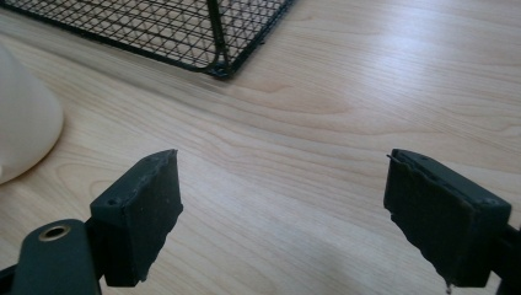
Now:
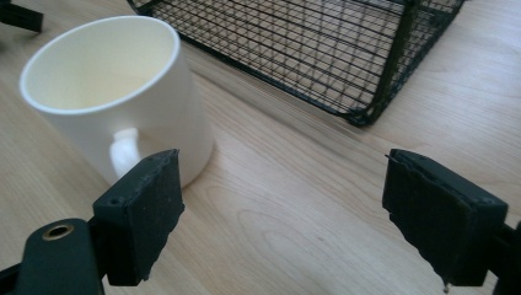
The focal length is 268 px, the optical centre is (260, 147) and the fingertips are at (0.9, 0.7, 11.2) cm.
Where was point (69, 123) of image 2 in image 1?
out of view
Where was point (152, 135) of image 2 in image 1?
out of view
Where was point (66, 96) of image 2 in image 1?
out of view
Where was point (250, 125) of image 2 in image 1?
[110, 97]
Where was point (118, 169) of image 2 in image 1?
out of view
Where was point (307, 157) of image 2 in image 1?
[169, 118]
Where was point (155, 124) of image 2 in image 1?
out of view
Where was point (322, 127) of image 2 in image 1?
[186, 86]
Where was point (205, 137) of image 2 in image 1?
[52, 117]
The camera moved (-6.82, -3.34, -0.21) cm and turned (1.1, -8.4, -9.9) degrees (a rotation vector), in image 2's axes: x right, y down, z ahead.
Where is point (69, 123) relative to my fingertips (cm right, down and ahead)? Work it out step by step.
Match in image 1: out of view, so can't triangulate
Depth by eye ≈ 12.3 cm
Right of the camera = (x − centre x) × depth / focal length = (69 − 260) × 12.3 / 268 = -8.8 cm
Down from the camera = (y − centre y) × depth / focal length = (123 − 147) × 12.3 / 268 = -1.1 cm
From the fingertips = (right, down, depth) − fingertips = (-8.8, -1.1, 12.3) − (0.9, 0.7, 11.2) = (-9.7, -1.8, 1.1) cm
If I closed now, would that point be between the fingertips? no
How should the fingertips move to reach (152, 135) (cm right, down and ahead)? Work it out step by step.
Match in image 1: out of view, so can't triangulate
Depth by eye ≈ 14.1 cm
Right of the camera = (x − centre x) × depth / focal length = (152 − 260) × 14.1 / 268 = -5.7 cm
Down from the camera = (y − centre y) × depth / focal length = (135 − 147) × 14.1 / 268 = -0.6 cm
From the fingertips = (right, down, depth) − fingertips = (-5.7, -0.6, 14.1) − (0.9, 0.7, 11.2) = (-6.6, -1.3, 2.9) cm
If I closed now, would that point be between the fingertips? no
